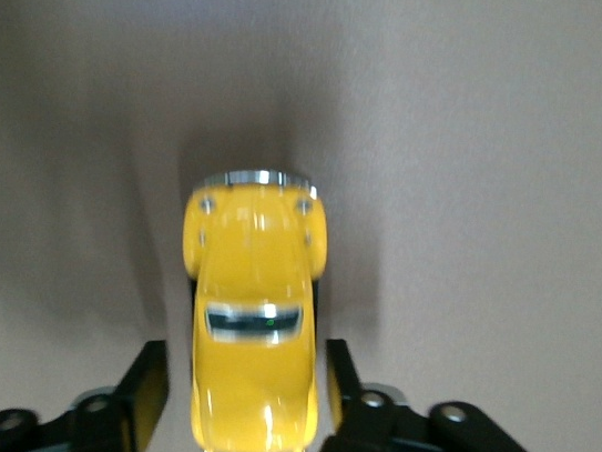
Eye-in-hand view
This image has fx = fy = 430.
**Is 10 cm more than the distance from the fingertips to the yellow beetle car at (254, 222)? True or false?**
True

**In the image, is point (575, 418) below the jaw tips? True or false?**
True

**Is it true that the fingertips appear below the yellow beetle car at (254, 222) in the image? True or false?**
True

